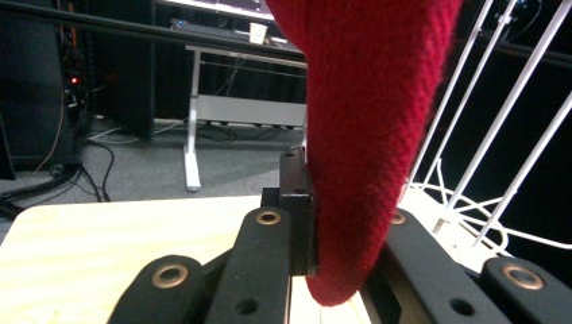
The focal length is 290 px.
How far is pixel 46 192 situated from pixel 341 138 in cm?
159.4

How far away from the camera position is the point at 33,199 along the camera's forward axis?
120.6 cm

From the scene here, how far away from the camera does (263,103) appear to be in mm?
1743

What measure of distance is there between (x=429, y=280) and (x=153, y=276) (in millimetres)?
53

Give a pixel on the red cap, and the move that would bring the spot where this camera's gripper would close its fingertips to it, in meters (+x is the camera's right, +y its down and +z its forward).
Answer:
[377,135], offset (0.008, -0.013, -0.056)

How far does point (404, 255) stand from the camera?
0.062 meters

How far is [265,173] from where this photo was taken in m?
1.747

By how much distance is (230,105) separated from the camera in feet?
5.547

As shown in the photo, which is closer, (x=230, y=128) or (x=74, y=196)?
(x=74, y=196)

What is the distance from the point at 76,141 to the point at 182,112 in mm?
721

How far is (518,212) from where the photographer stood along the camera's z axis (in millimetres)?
1210

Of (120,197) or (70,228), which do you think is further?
(120,197)

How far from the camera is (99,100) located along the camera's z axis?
1.776 m

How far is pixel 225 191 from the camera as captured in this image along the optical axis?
1513 mm

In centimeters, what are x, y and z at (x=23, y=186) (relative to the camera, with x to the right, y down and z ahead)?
(-110.9, 10.4, 122.7)

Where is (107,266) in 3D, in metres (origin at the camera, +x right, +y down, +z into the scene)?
(-0.230, 0.134, 0.373)

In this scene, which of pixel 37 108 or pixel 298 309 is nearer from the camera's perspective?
pixel 298 309

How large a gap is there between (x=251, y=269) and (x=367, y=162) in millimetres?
32
